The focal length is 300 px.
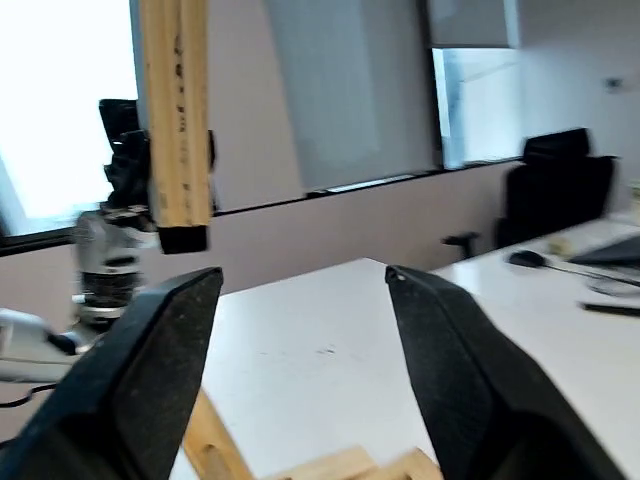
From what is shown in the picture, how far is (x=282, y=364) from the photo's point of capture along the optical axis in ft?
1.76

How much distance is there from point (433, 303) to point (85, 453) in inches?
2.81

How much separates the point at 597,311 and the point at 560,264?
229mm

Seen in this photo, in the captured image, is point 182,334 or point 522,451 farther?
point 182,334

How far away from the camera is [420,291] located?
0.251 feet

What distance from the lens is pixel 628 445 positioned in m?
0.30

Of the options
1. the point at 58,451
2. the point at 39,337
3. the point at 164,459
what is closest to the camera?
the point at 58,451

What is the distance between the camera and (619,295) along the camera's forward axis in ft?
1.82

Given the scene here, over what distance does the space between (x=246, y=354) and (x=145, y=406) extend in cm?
56.4

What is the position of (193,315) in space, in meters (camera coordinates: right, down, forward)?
(-0.031, 0.015, 0.079)

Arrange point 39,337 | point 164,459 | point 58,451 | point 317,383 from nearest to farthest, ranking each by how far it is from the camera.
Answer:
point 58,451
point 164,459
point 39,337
point 317,383

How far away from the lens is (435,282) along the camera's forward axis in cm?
7.6

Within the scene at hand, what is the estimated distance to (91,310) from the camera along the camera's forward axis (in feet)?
1.14

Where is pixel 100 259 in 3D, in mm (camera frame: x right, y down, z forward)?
(-233, 2, 331)

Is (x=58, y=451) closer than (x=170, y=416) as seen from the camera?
Yes

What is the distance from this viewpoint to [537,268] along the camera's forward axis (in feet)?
2.40

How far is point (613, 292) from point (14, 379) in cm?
92.1

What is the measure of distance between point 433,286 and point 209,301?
6.3 cm

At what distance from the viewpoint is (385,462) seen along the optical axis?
333 millimetres

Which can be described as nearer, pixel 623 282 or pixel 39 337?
pixel 39 337

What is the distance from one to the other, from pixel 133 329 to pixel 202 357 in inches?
1.09

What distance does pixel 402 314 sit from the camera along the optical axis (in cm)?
9.0

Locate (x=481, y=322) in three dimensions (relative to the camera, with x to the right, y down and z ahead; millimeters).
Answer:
(34, 13, 62)
